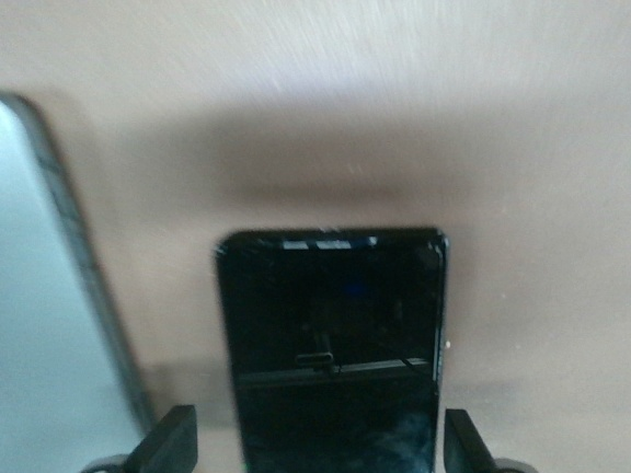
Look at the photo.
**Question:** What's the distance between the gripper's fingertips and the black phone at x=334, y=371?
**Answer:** Approximately 1.5 inches

